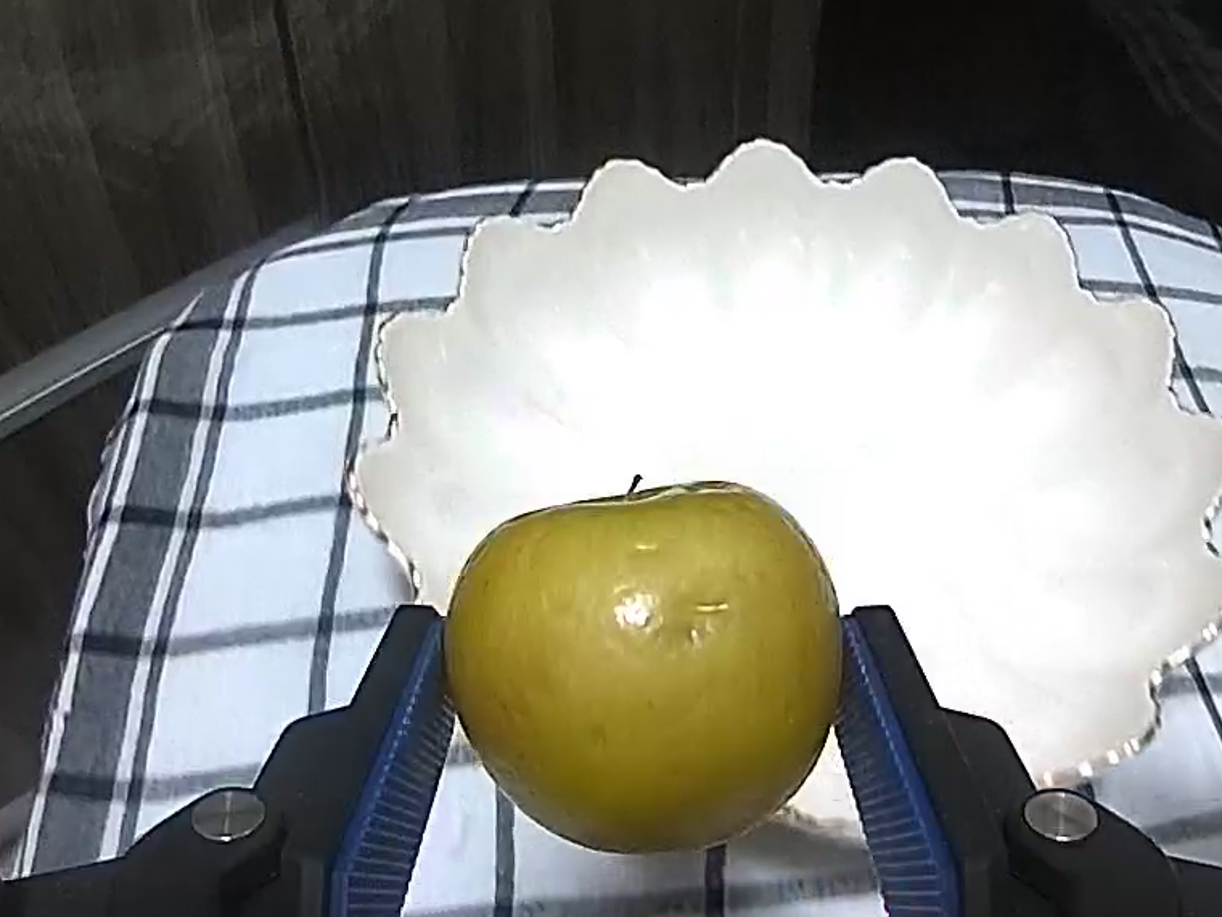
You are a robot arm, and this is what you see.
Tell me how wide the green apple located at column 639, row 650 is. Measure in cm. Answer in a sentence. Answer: The breadth of the green apple located at column 639, row 650 is about 4.4 centimetres.
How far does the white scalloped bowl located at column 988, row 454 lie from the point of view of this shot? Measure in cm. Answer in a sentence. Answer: The white scalloped bowl located at column 988, row 454 has a depth from the camera of 36.4 centimetres.
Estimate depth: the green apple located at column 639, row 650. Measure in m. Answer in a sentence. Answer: The green apple located at column 639, row 650 appears at a camera distance of 0.098 metres.
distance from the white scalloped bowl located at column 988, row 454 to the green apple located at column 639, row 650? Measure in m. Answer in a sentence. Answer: The segment joining the white scalloped bowl located at column 988, row 454 and the green apple located at column 639, row 650 has a length of 0.298 metres.
